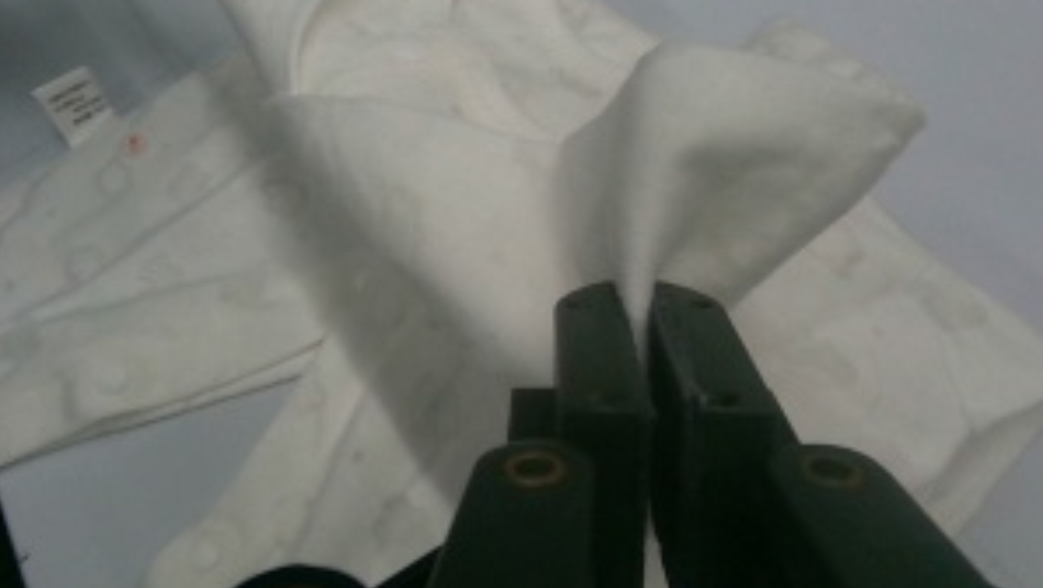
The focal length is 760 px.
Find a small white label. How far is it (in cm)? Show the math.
Position in the image: (78, 103)
Edge pixels: (50, 121), (99, 87)
Size in pixels = sqrt((99 - 50)^2 + (121 - 87)^2) = 60 px
Physical size ≈ 2.1 cm
Depth = focal length * physical size / size in pixels = 760 * 2.1 / 60 = 26.6 cm
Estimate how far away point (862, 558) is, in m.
0.060
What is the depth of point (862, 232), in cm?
21.7
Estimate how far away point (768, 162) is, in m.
0.112
